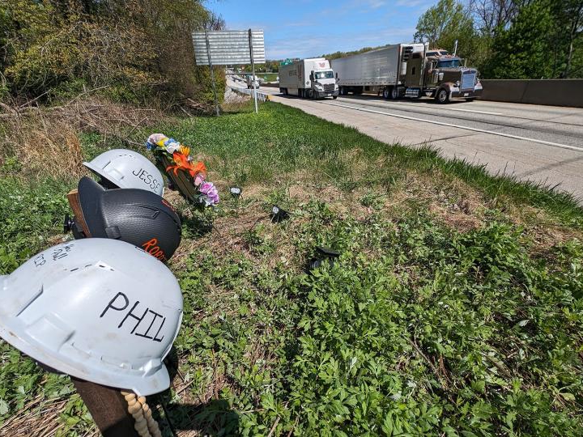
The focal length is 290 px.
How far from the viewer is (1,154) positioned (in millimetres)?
7095

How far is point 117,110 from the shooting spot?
9.47 m

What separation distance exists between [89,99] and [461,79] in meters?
19.4

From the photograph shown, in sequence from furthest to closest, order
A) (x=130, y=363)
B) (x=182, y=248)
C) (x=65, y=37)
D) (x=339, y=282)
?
(x=65, y=37) → (x=182, y=248) → (x=339, y=282) → (x=130, y=363)

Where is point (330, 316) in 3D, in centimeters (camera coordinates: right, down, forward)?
(31, 77, 226)

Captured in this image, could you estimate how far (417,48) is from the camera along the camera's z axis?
2070cm

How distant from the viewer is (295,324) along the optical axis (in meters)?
2.51

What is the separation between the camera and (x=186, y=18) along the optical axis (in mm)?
16116

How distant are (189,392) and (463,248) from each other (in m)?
2.93

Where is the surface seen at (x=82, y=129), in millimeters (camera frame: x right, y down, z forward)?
(-6446, -2727, 8772)

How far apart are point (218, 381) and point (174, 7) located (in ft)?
59.3

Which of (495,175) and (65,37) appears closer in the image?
(495,175)

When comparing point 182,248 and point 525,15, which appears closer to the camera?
point 182,248

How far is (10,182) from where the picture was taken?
18.7 feet

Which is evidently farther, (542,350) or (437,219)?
(437,219)

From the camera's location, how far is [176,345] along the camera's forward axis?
2414mm

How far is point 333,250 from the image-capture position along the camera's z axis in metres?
3.14

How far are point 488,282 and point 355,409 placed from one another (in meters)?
1.92

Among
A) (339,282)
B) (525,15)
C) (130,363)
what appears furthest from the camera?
(525,15)

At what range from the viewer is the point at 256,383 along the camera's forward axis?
2.05 metres

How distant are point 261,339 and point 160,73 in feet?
53.9

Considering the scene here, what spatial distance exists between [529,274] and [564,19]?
26.5 meters

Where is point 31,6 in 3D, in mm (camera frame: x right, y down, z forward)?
(-9227, -7555, 10119)
